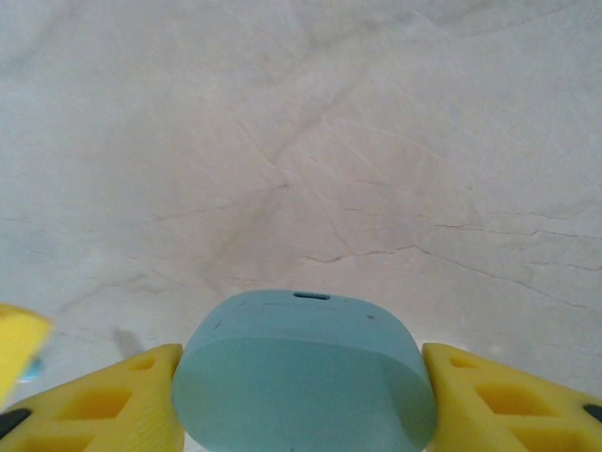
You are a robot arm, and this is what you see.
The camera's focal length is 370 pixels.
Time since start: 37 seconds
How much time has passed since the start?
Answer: 37 seconds
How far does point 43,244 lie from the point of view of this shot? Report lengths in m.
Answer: 0.295
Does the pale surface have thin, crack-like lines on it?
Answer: Yes, thin crack-like lines run across it.
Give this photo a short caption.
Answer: Rounded object between yellow gripper fingers
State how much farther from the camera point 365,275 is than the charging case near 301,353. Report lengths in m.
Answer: 0.146
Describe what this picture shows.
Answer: A smooth, rounded blue-green object sits between two yellow gripper fingers over a pale, marble-like surface, with part of another yellow item at the left edge.
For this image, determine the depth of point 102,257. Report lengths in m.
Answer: 0.279
